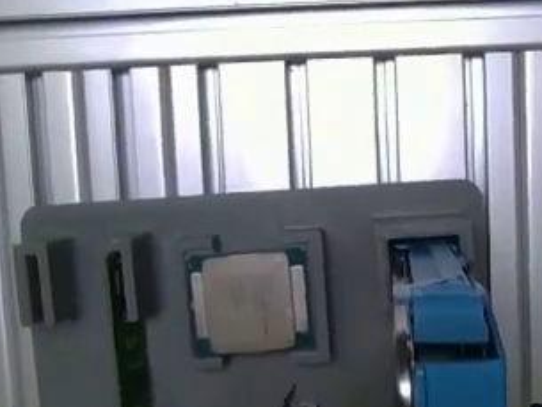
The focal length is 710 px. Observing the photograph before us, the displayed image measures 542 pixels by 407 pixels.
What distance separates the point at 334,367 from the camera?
1.014 ft

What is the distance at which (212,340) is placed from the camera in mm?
305

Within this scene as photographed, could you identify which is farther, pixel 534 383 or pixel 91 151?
pixel 91 151

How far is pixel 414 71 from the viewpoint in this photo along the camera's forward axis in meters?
0.308

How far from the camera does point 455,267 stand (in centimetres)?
20.5

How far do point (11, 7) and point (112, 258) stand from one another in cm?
12.5

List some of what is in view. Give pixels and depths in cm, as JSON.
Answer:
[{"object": "small square silver chip", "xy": [249, 299], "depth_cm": 30.1}, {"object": "disk", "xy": [457, 393], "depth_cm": 15.6}]

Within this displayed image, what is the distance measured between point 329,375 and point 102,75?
168mm

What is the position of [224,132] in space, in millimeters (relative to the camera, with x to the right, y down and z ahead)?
(-20, -32, 321)

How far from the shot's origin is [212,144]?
32.4 cm

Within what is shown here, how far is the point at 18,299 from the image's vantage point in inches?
12.10

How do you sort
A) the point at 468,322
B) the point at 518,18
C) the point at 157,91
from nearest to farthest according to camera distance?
the point at 468,322 → the point at 518,18 → the point at 157,91

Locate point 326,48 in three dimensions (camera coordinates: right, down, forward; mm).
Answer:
(25, -68, 311)

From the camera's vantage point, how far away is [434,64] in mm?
307

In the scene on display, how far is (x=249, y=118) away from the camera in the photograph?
12.56 inches

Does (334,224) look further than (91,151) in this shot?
No

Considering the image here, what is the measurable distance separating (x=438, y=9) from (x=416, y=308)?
6.92 inches

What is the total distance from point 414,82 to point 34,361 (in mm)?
211
